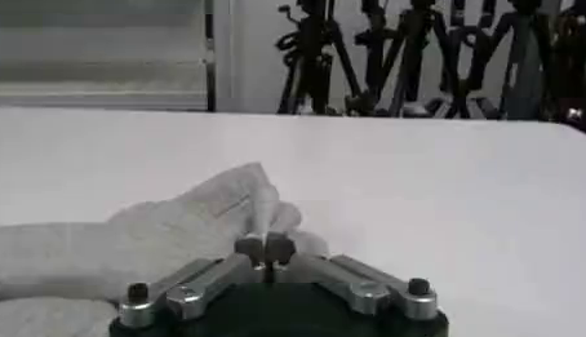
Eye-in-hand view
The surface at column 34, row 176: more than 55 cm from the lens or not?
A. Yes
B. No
B.
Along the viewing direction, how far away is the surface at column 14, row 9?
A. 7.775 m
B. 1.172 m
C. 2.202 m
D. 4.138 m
B.
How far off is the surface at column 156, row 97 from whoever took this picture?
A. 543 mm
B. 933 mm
B.
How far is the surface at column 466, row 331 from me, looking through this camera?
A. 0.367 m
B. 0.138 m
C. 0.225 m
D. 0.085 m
C.
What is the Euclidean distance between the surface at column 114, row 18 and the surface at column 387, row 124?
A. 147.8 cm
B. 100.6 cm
B.
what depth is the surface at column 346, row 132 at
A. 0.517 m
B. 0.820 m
A.
